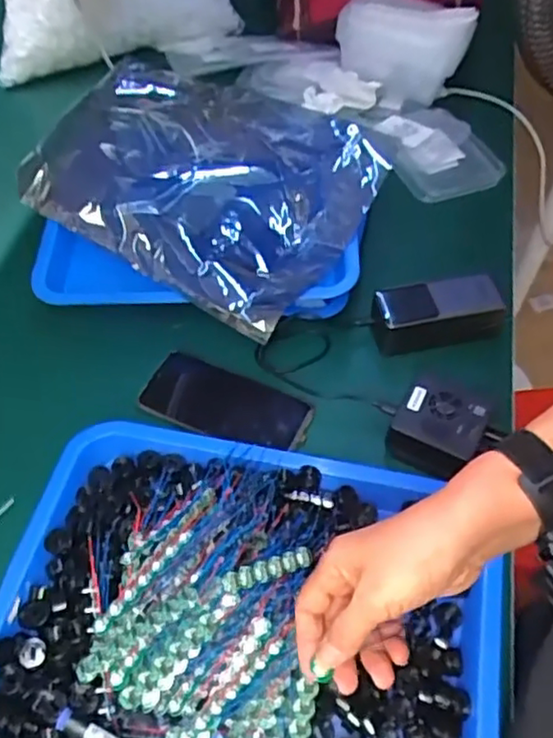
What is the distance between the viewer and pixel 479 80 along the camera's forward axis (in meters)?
0.878

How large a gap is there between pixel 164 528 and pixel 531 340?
1347mm

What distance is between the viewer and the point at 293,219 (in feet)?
2.243

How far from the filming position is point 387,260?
2.634 feet

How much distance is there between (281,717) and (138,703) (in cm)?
10.1

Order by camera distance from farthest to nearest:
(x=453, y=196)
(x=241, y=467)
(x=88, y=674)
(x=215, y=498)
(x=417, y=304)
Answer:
(x=453, y=196) > (x=417, y=304) > (x=241, y=467) > (x=215, y=498) > (x=88, y=674)

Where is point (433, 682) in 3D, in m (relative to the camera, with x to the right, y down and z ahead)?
(0.115, 0.230, 0.475)

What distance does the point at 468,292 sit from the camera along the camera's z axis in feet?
2.202

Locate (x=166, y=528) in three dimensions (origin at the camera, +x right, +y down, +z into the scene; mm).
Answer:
(-85, 123, 503)

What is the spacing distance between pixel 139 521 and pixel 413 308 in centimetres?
34.1

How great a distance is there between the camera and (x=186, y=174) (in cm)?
64.8

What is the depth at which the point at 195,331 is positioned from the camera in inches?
26.08

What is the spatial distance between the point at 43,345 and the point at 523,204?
73.3cm

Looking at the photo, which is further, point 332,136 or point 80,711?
point 332,136

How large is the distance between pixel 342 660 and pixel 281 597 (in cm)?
10.4

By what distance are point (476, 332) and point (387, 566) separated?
37.5 centimetres

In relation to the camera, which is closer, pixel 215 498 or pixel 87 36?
pixel 215 498

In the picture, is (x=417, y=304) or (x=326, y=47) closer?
(x=417, y=304)

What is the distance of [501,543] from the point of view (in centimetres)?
37.9

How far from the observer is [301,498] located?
1.872 ft

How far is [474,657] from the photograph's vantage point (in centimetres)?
48.2

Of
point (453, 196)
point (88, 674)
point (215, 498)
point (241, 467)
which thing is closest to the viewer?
point (88, 674)

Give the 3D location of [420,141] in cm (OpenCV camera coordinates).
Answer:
(18.9, -29.7, 86.1)
